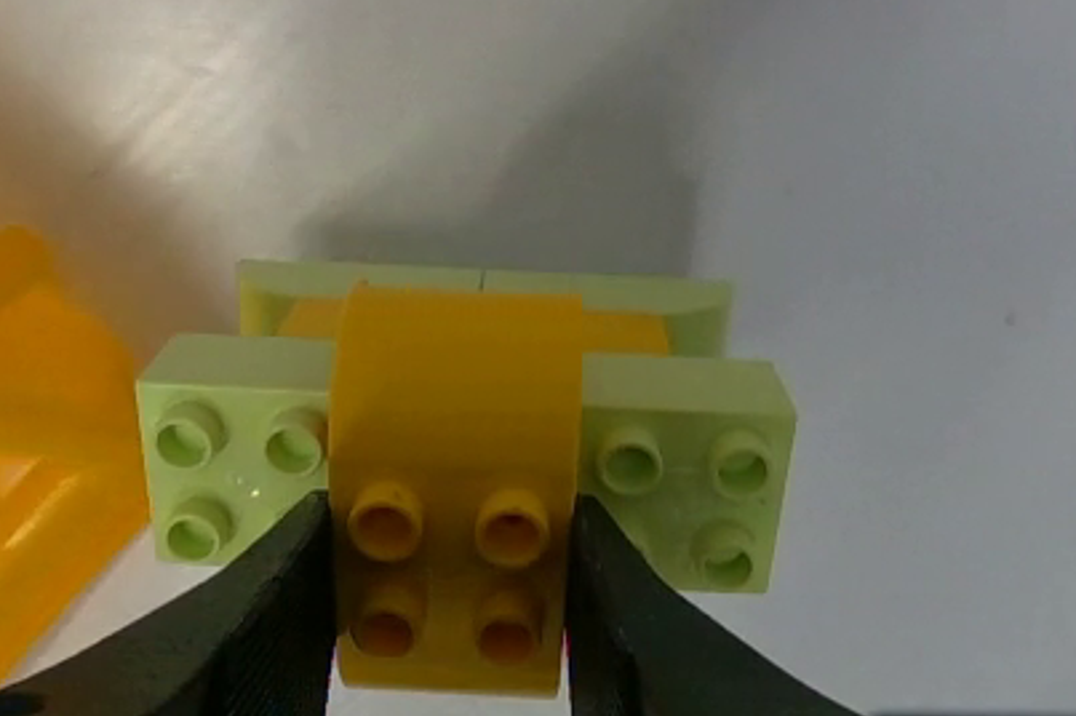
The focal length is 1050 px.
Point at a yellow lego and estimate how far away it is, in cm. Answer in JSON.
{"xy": [452, 380], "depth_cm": 13.1}
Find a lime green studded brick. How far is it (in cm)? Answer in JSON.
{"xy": [684, 434], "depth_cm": 14.6}
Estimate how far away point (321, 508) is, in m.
0.136
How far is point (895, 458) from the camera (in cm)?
24.7
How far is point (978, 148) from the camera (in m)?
0.221
